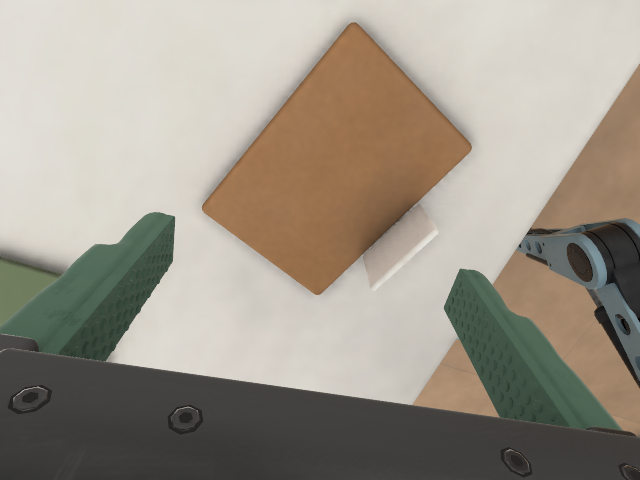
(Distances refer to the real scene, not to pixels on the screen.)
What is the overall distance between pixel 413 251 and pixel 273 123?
0.106 m

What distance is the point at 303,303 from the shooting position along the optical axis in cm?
28.2

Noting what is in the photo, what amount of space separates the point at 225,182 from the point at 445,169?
132 millimetres

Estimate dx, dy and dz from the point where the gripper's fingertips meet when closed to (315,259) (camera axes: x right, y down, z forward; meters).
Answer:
(-0.002, 0.003, 0.105)

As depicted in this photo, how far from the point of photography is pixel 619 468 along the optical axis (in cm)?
6.3

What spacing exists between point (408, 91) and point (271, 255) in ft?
0.424

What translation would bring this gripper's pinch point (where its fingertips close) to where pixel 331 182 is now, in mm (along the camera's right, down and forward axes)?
(8, -44, 82)

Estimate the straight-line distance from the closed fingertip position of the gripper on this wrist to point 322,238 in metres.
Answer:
0.099

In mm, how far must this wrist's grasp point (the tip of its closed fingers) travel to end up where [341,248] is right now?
103

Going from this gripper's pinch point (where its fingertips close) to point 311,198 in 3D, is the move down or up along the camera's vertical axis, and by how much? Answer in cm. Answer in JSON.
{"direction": "up", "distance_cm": 3.5}

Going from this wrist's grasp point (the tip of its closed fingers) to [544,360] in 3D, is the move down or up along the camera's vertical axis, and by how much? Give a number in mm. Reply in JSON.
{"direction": "down", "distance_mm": 24}

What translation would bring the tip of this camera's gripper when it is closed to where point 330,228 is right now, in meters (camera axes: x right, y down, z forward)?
(0.007, -0.017, 0.095)

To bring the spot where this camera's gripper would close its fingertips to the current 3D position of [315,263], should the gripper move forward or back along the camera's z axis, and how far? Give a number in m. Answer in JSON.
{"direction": "forward", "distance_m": 0.106}

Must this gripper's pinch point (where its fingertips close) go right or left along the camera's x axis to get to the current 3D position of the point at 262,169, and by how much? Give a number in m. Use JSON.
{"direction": "left", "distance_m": 0.033}

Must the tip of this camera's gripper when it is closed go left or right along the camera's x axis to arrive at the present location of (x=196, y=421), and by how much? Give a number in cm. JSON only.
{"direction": "left", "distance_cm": 1.7}

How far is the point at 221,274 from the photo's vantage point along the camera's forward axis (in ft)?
0.887

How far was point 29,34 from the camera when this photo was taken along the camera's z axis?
205 mm

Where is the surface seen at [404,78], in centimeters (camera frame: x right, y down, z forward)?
(4.6, -8.8, 21.1)

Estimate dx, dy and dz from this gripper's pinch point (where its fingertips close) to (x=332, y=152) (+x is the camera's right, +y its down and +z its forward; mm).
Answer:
(8, -61, 74)

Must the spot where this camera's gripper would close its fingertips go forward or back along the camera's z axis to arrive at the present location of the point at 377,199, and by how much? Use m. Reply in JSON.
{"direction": "forward", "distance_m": 0.087}
